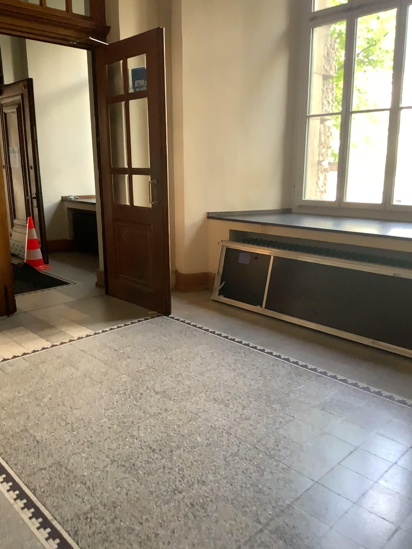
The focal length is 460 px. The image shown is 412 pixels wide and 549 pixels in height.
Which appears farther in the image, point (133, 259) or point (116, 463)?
point (133, 259)

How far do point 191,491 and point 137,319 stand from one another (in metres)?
2.46

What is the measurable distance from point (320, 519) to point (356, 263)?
2.50 m

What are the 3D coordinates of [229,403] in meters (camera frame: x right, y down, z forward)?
(0.15, 0.85, 2.88)

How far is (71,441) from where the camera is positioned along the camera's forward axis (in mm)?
2459

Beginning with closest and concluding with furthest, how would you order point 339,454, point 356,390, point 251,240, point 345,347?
point 339,454
point 356,390
point 345,347
point 251,240

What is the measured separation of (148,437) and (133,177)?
289 cm

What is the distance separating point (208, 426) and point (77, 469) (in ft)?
2.47

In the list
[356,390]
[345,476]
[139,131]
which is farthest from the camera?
[139,131]

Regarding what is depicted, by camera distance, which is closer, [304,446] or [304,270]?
[304,446]

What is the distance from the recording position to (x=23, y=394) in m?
2.96

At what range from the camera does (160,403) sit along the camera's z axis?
2877 millimetres

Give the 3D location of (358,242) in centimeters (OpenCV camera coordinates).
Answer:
(137, -23, 407)

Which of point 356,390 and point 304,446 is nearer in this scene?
point 304,446

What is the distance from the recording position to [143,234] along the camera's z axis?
182 inches

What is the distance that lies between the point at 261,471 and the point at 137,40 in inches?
149

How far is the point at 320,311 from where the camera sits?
4207mm

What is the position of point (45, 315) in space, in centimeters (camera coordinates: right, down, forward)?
(-156, 46, 444)

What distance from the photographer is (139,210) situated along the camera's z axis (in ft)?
15.2

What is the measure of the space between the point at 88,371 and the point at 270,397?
1326 millimetres

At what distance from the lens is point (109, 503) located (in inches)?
79.4

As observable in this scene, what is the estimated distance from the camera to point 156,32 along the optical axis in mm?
4098

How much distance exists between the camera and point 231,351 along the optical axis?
370 centimetres
